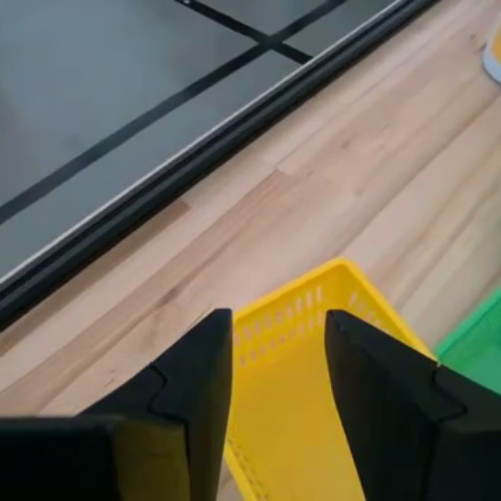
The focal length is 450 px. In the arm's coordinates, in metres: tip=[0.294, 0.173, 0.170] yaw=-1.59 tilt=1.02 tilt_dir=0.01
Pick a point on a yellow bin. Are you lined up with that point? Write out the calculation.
Yellow bin: at (306, 334)
Going straight down, the gripper lands at: (273, 486)
Offset right in the image ≈ 0.023 m
Offset up in the image ≈ 0.084 m
Image right, in the arm's axes = (cos(yaw), sin(yaw)) = (cos(-1.59), sin(-1.59)) = (-0.019, -1.000)
Image up, in the arm's axes = (-sin(yaw), cos(yaw)) = (1.000, -0.019)
Move = offset right · image right + offset up · image up = 0.023 · (-0.019, -1.000) + 0.084 · (1.000, -0.019) = (0.084, -0.025) m
Target = tip + move = (0.294, 0.173) + (0.084, -0.025) = (0.378, 0.148) m
Distance to move = √(0.084² + (-0.025)²) = 0.088 m
Lined up (within 0.02 m)? 0.088 ≥ 0.02, so no
